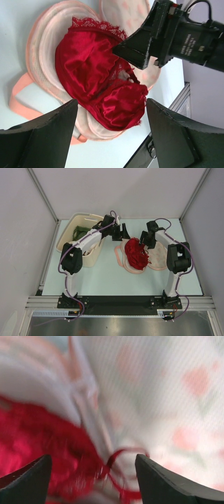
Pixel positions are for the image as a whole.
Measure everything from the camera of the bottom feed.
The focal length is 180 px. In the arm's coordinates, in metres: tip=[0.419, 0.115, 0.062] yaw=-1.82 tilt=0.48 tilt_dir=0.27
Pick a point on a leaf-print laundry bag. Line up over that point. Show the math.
Leaf-print laundry bag: pixel (167, 384)
Spot straight below the gripper: (100, 437)
Offset right in the picture ≈ 0.056 m
Offset up in the picture ≈ 0.048 m
Picture right, in the arm's axes = (cos(yaw), sin(yaw)) = (cos(-1.82), sin(-1.82)) = (-0.247, -0.969)
Picture up, in the arm's axes = (-sin(yaw), cos(yaw)) = (0.969, -0.247)
Move = offset right * picture right + offset up * picture up = 0.056 * (-0.247, -0.969) + 0.048 * (0.969, -0.247) = (0.033, -0.066) m
New position = tip + move = (0.419, 0.115) + (0.033, -0.066) = (0.452, 0.049) m
Length of the move = sqrt(0.033^2 + (-0.066)^2) = 0.074 m
Lined up before the move (within 0.02 m)? 0.074 >= 0.02, so no
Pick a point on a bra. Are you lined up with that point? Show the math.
Bra: pixel (12, 431)
Spot straight below the gripper: (100, 437)
Offset right in the picture ≈ -0.084 m
Offset up in the picture ≈ 0.004 m
Picture right, in the arm's axes = (cos(yaw), sin(yaw)) = (cos(-1.82), sin(-1.82)) = (-0.247, -0.969)
Picture up, in the arm's axes = (-sin(yaw), cos(yaw)) = (0.969, -0.247)
Move = offset right * picture right + offset up * picture up = -0.084 * (-0.247, -0.969) + 0.004 * (0.969, -0.247) = (0.025, 0.080) m
New position = tip + move = (0.419, 0.115) + (0.025, 0.080) = (0.444, 0.195) m
Length of the move = sqrt(0.025^2 + 0.080^2) = 0.084 m
Lined up (within 0.02 m)? 0.084 >= 0.02, so no
